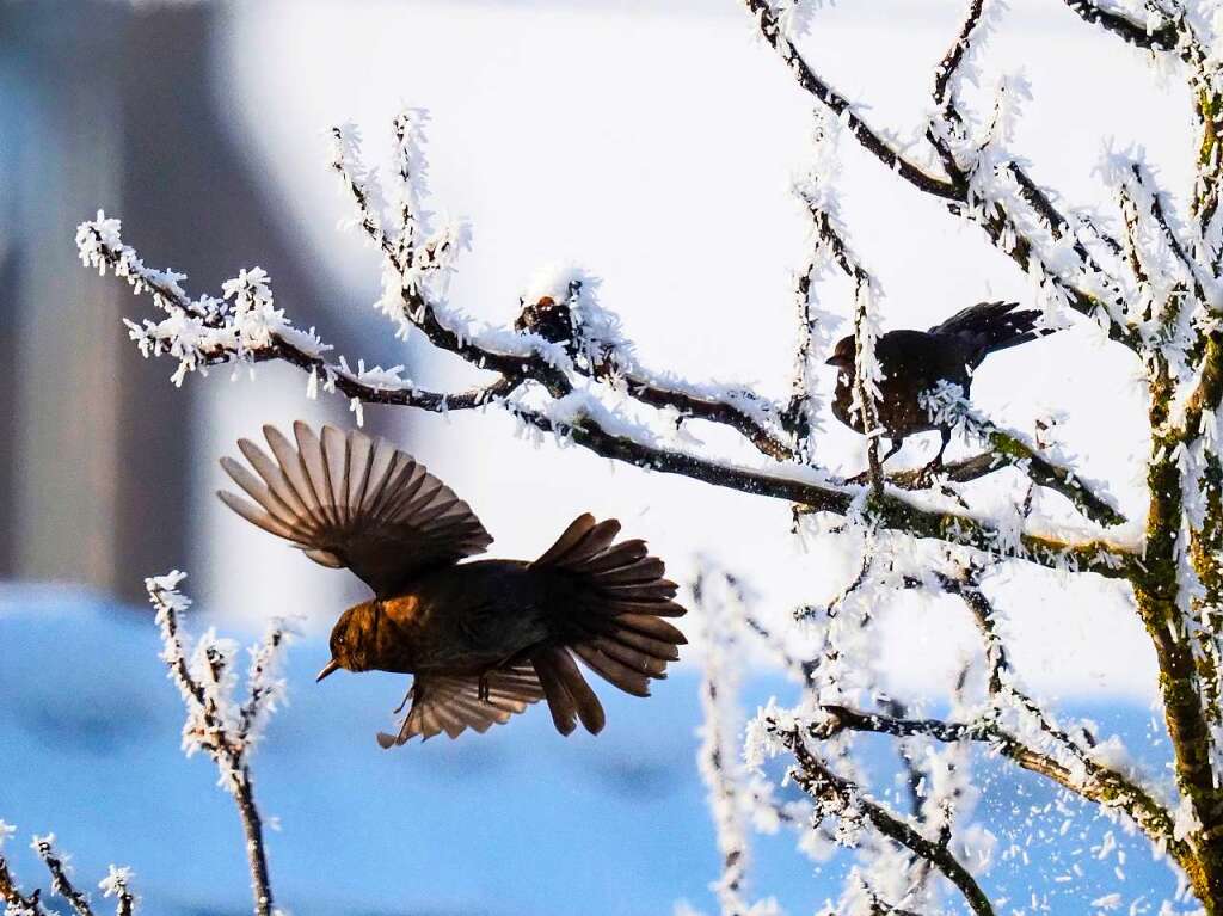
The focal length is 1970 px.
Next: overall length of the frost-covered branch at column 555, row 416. 2.2 ft
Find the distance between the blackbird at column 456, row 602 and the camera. 4.4 ft
